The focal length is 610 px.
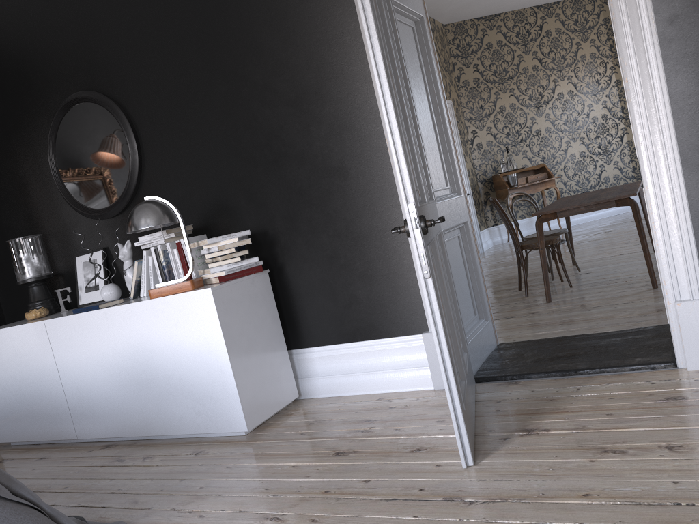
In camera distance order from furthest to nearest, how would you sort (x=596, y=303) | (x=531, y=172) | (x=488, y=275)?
(x=531, y=172) > (x=488, y=275) > (x=596, y=303)

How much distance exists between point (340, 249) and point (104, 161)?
6.47 feet

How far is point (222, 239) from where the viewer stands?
3612mm

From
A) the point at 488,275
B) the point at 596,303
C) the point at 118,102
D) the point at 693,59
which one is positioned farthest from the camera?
the point at 488,275

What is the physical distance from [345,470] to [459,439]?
578 millimetres

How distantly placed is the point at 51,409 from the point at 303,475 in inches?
92.1

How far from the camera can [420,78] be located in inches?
146

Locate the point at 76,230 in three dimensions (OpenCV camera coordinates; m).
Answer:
(-2.11, -0.34, 4.68)

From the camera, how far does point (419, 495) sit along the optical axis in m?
2.30

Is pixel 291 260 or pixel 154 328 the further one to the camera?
pixel 291 260

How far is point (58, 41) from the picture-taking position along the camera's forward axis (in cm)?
438

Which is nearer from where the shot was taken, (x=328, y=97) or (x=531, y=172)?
(x=328, y=97)

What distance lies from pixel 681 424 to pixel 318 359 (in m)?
2.12

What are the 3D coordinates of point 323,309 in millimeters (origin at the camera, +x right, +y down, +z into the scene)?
(-161, 222, 3802)

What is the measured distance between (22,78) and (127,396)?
104 inches

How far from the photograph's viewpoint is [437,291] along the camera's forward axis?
7.97 ft

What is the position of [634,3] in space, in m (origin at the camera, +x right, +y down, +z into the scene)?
(1.29, -1.23, 2.74)

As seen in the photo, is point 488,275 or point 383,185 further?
point 488,275

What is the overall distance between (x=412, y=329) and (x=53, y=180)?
3.08 m

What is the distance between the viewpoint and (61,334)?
397 centimetres

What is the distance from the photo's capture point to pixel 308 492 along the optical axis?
2.55m

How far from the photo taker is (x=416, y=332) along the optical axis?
3.55 m

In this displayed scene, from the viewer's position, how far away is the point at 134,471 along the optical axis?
3.34m
